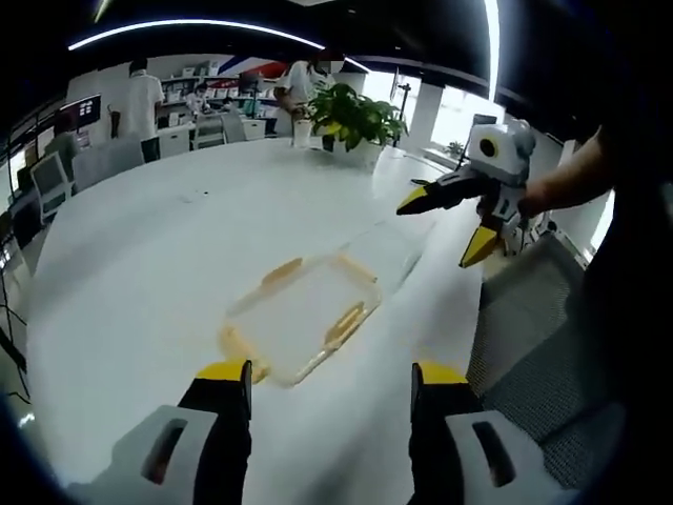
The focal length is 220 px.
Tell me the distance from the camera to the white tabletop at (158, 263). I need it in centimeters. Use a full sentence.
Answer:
Along the camera's viewing axis, the white tabletop at (158, 263) is 25.6 cm out.
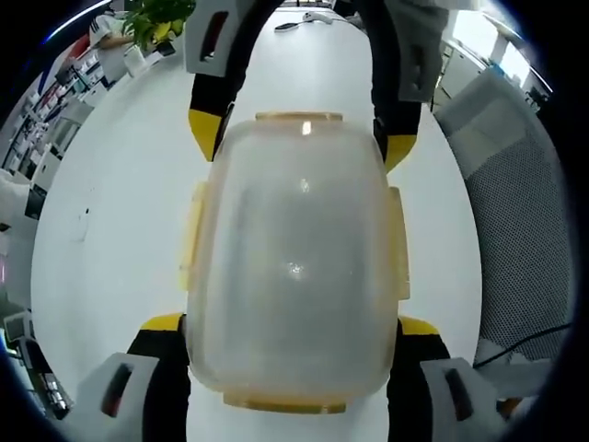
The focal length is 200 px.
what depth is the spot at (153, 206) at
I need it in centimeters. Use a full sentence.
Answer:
The spot at (153, 206) is at a depth of 18.8 cm.
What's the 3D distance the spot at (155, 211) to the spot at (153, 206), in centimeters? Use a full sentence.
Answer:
The distance from the spot at (155, 211) to the spot at (153, 206) is 0.8 cm.
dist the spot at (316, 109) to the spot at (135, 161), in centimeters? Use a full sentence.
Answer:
Taking depth into account, the spot at (316, 109) and the spot at (135, 161) are 27.9 cm apart.
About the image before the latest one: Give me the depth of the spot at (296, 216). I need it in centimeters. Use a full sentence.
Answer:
The camera's distance to the spot at (296, 216) comes out to 42.0 cm.
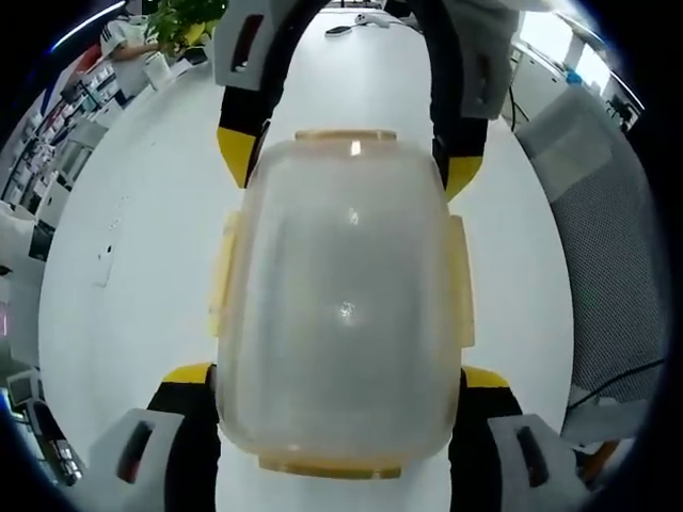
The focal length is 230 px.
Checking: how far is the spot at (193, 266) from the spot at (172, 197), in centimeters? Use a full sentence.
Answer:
The distance of the spot at (193, 266) from the spot at (172, 197) is about 10.8 cm.
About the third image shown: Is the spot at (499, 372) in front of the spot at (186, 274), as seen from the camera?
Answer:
yes
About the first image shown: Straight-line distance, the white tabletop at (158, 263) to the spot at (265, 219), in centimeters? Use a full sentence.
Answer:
The distance from the white tabletop at (158, 263) to the spot at (265, 219) is 20.9 cm.
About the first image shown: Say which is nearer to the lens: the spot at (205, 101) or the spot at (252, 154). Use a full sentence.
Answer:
Between the spot at (252, 154) and the spot at (205, 101), the nearer to the camera turns out to be the spot at (252, 154).
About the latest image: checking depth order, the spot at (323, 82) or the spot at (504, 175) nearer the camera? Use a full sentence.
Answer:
The nearer to the camera, of the spot at (323, 82) and the spot at (504, 175), is the spot at (504, 175).
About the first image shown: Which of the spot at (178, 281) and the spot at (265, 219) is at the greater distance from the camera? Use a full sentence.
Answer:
From the camera's viewpoint, the farther of the spot at (178, 281) and the spot at (265, 219) is the spot at (265, 219).
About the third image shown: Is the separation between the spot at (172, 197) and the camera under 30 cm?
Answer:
yes
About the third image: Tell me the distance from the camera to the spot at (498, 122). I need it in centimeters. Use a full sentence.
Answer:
The distance from the camera to the spot at (498, 122) is 23.1 cm.
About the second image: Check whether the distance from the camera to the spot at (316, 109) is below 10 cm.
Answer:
no
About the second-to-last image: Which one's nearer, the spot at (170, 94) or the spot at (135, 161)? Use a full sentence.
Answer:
Between the spot at (135, 161) and the spot at (170, 94), the nearer to the camera turns out to be the spot at (135, 161).
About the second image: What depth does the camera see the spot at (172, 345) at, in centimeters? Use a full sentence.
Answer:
The distance between the lens and the spot at (172, 345) is 6.2 cm.
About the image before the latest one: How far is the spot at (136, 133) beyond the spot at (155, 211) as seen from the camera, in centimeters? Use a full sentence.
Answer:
From the camera, the spot at (136, 133) is more distant than the spot at (155, 211) by 5.7 cm.
